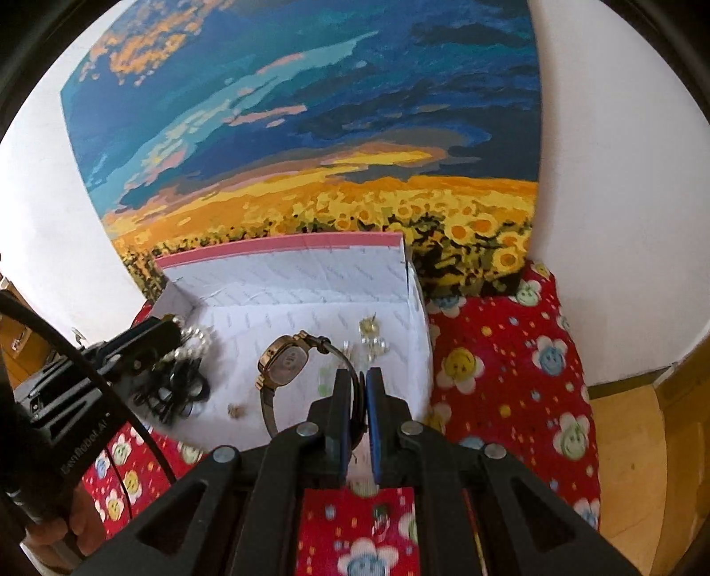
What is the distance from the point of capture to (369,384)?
0.351 feet

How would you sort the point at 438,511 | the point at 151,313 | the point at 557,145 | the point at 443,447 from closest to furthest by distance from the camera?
the point at 438,511
the point at 443,447
the point at 557,145
the point at 151,313

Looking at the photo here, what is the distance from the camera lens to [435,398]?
189 mm

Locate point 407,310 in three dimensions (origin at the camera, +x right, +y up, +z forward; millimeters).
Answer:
(46, -3, 244)

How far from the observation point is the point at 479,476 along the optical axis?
2.44 inches

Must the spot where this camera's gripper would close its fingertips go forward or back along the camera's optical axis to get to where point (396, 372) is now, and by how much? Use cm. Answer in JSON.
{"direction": "forward", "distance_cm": 7.7}

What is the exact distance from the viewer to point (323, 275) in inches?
9.40

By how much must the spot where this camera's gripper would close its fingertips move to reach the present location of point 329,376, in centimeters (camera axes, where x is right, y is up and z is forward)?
(-2.3, -1.9, 8.5)

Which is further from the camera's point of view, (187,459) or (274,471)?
(187,459)

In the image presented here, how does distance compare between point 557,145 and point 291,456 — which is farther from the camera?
point 557,145

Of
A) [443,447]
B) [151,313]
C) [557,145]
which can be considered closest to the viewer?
[443,447]

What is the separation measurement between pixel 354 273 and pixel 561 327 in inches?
7.92

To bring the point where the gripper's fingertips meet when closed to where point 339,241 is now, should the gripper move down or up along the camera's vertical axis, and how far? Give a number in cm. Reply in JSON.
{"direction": "up", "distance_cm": 8.5}

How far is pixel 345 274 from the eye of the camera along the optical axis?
0.232m

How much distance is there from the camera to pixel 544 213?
0.217m

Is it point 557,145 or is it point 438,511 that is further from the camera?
point 557,145

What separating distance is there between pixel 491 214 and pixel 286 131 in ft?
0.546

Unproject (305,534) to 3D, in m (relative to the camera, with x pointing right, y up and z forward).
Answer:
(-0.036, -0.159, 0.138)

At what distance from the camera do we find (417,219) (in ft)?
0.658

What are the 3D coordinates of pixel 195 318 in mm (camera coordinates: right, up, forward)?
(-200, -14, 294)

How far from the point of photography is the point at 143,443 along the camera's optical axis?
0.194 m

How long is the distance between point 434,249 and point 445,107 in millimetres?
116

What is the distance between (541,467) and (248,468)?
189 mm

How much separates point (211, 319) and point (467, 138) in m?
0.311

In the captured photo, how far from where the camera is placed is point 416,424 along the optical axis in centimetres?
8.2

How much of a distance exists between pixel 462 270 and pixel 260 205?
0.601 ft

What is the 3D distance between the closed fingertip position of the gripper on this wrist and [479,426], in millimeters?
108
